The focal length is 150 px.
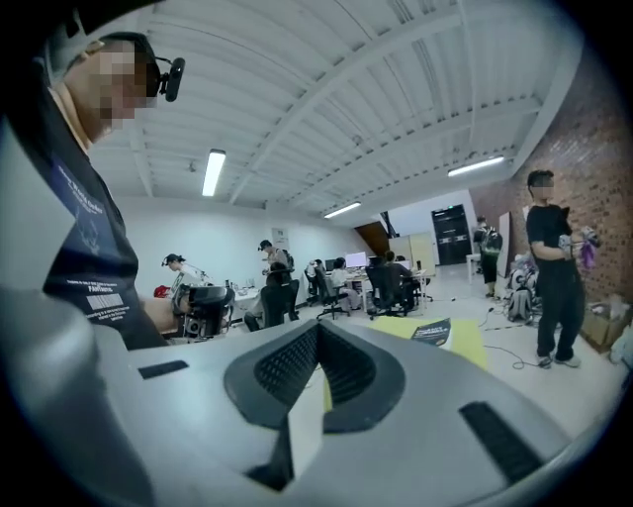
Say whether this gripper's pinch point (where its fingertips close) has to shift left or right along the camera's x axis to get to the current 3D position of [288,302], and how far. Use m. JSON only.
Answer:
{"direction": "left", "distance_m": 0.336}

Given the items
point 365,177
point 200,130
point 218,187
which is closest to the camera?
point 200,130

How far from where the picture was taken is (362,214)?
489.5cm

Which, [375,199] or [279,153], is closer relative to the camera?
[279,153]

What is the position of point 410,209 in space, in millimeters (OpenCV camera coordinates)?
(4729, -1995, 6672)

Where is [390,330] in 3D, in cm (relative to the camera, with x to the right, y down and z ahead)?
(41.9, 46.3, 74.4)

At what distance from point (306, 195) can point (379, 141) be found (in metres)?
2.06

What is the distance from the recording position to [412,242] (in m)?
5.55

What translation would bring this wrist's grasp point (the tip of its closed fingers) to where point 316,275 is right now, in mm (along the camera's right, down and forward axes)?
(13, 501, 2976)

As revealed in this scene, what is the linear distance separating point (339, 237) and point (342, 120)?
13.882 ft

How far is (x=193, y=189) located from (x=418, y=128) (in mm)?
4383

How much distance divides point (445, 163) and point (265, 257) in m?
4.82

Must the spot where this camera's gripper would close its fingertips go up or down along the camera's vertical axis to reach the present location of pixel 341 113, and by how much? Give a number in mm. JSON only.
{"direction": "up", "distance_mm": 1778}

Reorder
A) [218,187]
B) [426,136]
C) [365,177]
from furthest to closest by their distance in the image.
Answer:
[365,177] → [218,187] → [426,136]

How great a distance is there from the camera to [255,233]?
3556 mm

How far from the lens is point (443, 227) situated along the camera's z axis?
241.50 inches

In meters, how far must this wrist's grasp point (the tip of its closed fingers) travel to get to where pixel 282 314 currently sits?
1.72

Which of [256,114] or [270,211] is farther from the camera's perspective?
[270,211]

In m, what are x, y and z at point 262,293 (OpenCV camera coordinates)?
(-0.578, 0.475, 1.514)

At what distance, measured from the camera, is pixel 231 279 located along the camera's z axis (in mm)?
3006

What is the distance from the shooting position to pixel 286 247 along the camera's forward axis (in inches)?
157.47

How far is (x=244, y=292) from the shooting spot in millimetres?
2584

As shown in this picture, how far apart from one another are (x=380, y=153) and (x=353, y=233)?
4207mm

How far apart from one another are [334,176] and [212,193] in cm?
237.1

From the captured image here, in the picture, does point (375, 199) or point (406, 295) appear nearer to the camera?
point (406, 295)

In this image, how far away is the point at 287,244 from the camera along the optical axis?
4042mm

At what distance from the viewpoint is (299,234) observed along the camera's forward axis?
438.0 centimetres
